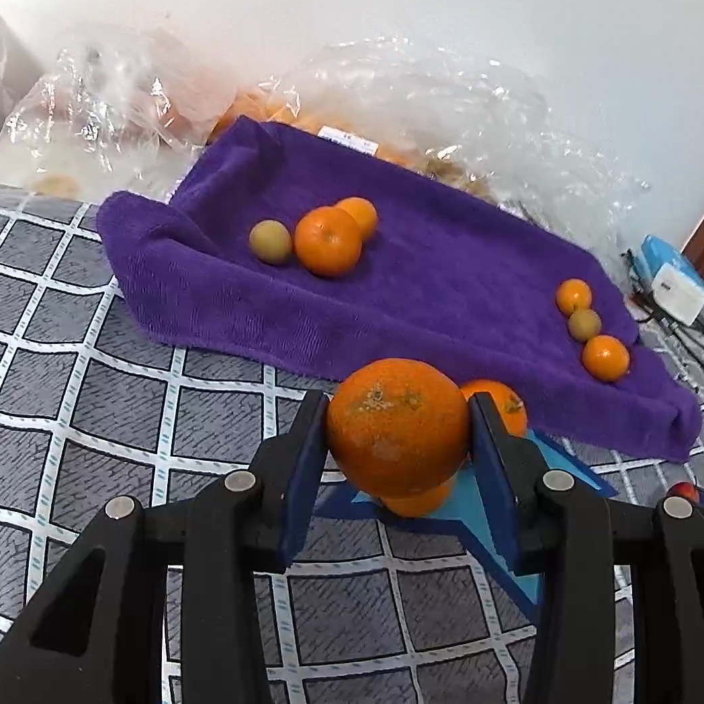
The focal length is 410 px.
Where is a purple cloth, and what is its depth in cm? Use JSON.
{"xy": [455, 283], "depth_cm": 29.6}
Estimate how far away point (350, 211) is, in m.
0.26
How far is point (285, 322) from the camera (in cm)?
17.3
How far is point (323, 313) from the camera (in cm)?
17.4
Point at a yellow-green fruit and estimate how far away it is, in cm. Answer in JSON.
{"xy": [271, 241], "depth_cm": 22.0}
